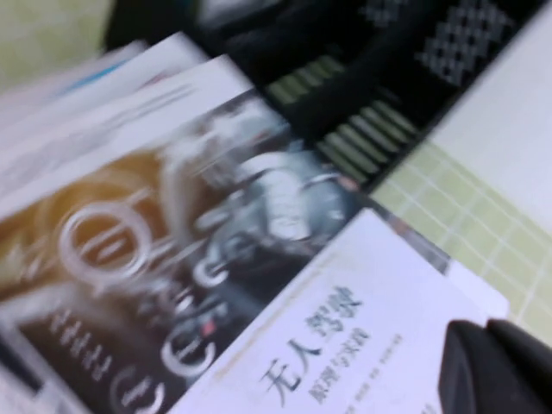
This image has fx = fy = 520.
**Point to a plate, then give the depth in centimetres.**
not in the image

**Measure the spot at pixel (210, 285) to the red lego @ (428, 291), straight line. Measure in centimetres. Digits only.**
not in the image

